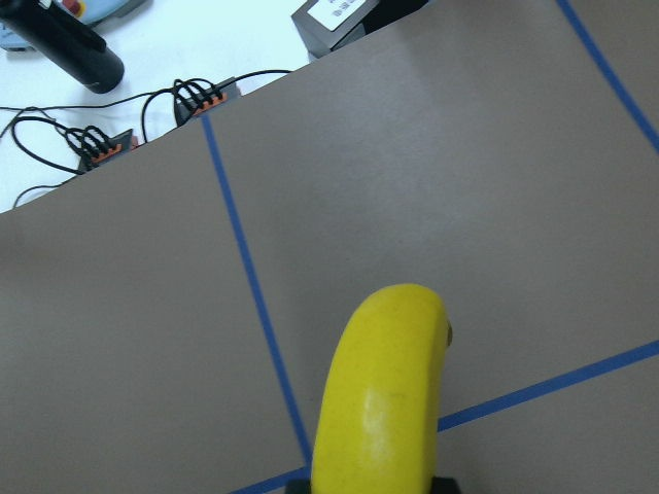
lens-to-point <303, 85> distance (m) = 0.532
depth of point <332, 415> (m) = 0.152
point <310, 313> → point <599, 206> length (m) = 0.279
